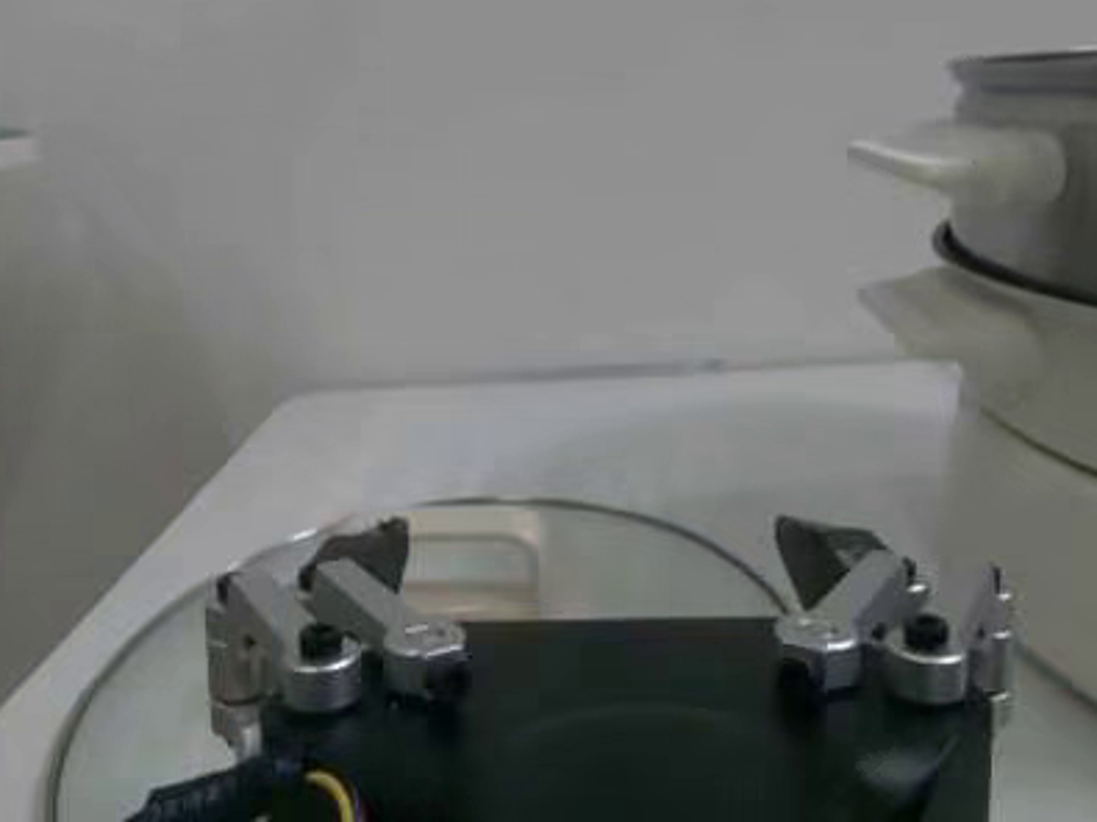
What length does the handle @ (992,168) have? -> about 0.075 m
